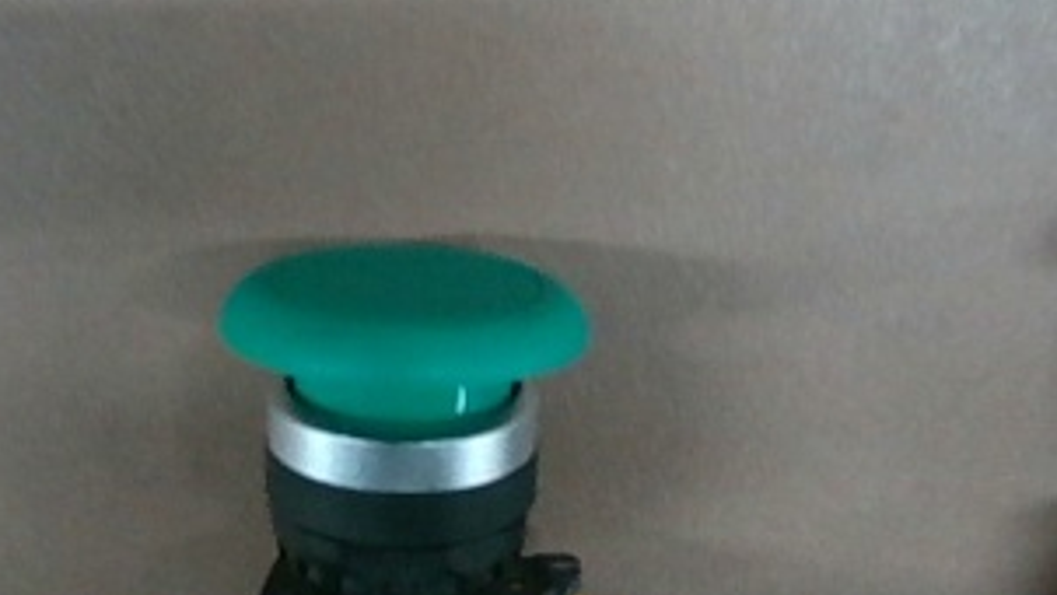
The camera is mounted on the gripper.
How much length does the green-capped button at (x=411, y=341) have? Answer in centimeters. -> 3.8 cm
